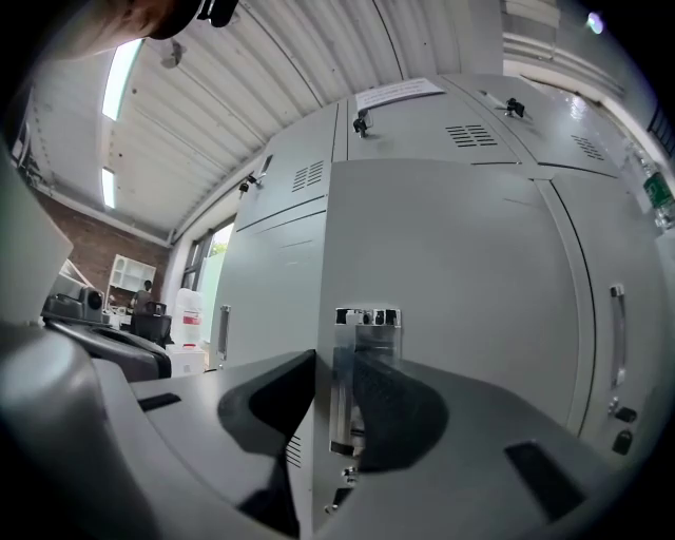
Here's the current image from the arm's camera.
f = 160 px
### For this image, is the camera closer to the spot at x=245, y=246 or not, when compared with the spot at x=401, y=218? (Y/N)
N.

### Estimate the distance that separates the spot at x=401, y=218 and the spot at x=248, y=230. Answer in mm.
~305 mm.

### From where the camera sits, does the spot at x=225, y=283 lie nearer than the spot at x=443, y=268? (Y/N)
N.

